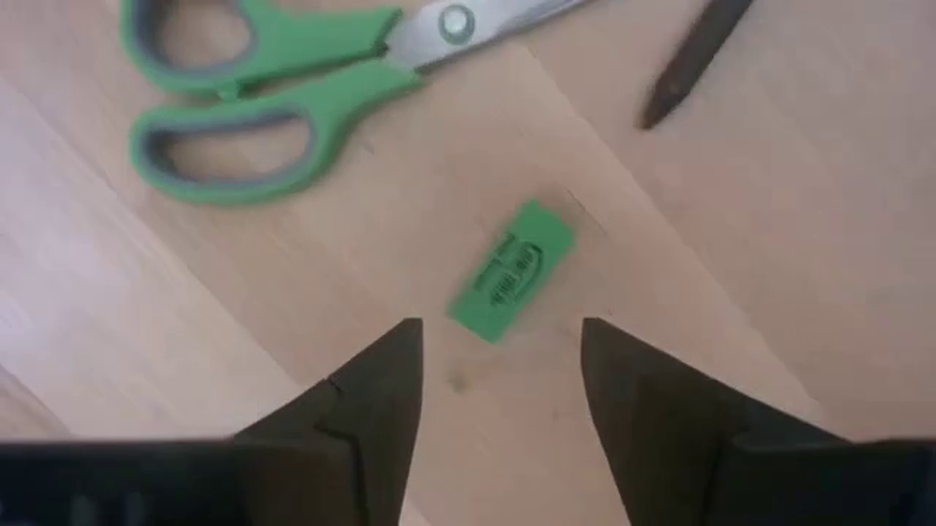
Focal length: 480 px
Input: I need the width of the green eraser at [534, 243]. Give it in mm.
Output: around 20 millimetres
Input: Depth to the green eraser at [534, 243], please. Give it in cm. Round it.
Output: around 15 centimetres
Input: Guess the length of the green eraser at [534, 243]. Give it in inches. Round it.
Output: around 2 inches
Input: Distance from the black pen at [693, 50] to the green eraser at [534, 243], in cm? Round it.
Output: around 7 centimetres
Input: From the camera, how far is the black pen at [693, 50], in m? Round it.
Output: around 0.13 metres
